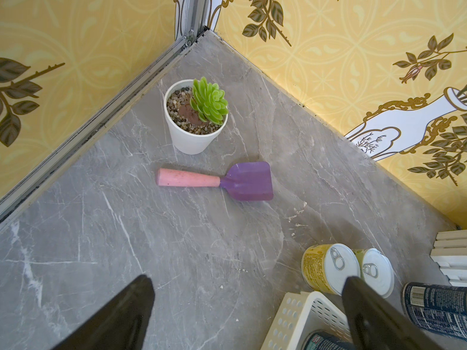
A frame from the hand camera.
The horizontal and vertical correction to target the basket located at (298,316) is 72 mm right and 193 mm down.
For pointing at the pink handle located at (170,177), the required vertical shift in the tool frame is down.
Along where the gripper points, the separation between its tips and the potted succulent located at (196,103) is 222 mm.
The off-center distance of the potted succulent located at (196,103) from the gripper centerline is 66 mm left.
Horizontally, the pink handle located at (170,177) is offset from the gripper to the left.
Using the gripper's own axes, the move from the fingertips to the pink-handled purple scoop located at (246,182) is 3 mm right, 91 mm down and 259 mm forward.
